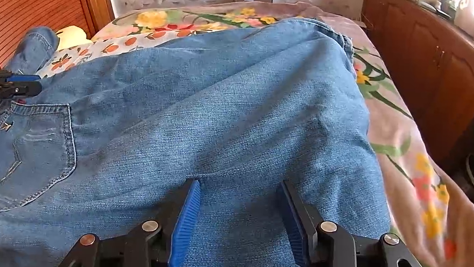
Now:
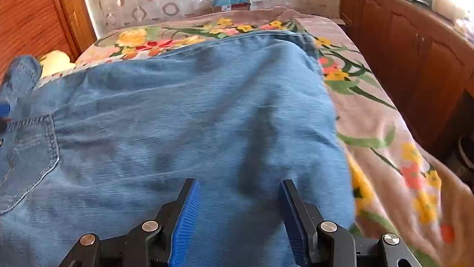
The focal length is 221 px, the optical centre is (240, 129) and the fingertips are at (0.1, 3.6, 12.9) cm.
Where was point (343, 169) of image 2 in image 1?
[380, 176]
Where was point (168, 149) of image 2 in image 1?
[209, 146]
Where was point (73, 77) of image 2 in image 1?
[99, 63]
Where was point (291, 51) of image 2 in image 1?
[334, 49]
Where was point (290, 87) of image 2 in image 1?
[334, 86]
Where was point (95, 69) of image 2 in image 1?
[126, 57]
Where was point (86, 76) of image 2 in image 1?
[116, 64]
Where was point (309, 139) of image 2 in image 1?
[353, 143]
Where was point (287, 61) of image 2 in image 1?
[332, 58]
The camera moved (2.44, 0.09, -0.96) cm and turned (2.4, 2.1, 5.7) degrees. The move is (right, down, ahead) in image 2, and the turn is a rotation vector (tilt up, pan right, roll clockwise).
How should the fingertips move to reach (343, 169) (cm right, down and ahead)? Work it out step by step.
In image 1: (380, 176)
Lens distortion: too large to triangulate
Depth by eye ≈ 14.2 cm
Right of the camera ≈ 7.3 cm
Down from the camera ≈ 2.8 cm
From the fingertips = (right, down, depth) − fingertips = (7.3, 2.8, 14.2) − (0.1, 3.6, 12.9) = (7.2, -0.8, 1.3) cm
Between the fingers? no
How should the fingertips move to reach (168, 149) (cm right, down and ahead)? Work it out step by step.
In image 1: (209, 146)
Lens distortion: too large to triangulate
Depth by eye ≈ 14.5 cm
Right of the camera ≈ -4.9 cm
Down from the camera ≈ 1.3 cm
From the fingertips = (right, down, depth) − fingertips = (-4.9, 1.3, 14.5) − (0.1, 3.6, 12.9) = (-5.0, -2.3, 1.6) cm
Between the fingers? no
